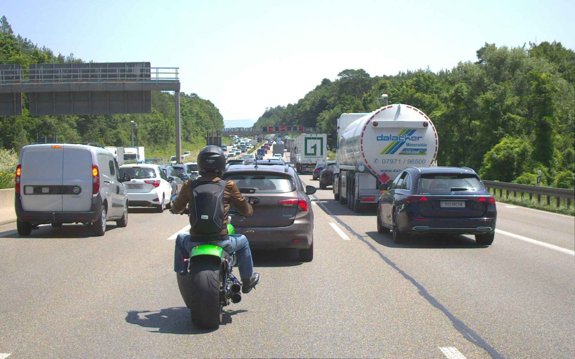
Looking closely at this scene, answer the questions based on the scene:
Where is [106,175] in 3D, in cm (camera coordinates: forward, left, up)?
(2057, 359, 1)

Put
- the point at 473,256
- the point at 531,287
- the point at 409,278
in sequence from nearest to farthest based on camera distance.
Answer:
the point at 531,287 → the point at 409,278 → the point at 473,256

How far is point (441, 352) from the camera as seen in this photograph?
829 cm

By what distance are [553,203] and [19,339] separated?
3136 centimetres

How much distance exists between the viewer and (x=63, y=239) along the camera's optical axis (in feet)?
65.8

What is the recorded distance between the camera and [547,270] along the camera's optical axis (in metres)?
14.8

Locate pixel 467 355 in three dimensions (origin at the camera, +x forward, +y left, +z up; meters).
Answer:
(8.20, -1.46, -1.43)

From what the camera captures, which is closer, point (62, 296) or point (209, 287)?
point (209, 287)

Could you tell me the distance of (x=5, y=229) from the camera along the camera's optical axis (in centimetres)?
2245

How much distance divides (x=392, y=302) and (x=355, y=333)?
2288 mm

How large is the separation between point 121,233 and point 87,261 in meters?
6.36

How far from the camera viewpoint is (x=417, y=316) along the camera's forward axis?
10.1 m

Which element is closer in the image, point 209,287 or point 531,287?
point 209,287

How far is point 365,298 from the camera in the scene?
11632 millimetres

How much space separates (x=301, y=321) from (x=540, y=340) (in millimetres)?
2350

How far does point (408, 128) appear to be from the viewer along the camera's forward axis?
30.6 meters

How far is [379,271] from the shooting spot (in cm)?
1461

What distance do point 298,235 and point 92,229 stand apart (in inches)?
281

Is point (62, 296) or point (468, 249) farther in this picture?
point (468, 249)

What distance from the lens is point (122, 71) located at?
7973 cm

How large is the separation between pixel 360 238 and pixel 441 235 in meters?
1.97

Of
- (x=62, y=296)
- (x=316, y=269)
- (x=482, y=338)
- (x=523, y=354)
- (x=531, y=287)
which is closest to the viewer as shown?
(x=523, y=354)

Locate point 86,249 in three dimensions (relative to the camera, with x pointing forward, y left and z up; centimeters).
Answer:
(1780, 345, -126)
